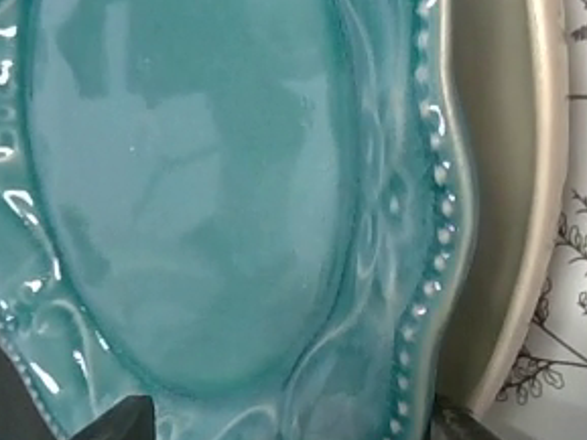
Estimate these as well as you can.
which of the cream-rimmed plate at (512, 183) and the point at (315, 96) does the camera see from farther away the point at (315, 96)
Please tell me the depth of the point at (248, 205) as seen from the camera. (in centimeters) approximately 17.4 centimeters
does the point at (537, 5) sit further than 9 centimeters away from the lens yep
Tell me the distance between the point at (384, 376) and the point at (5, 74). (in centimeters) approximately 16.6 centimeters
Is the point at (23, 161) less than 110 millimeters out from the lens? nope
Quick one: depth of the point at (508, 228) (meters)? approximately 0.135 meters
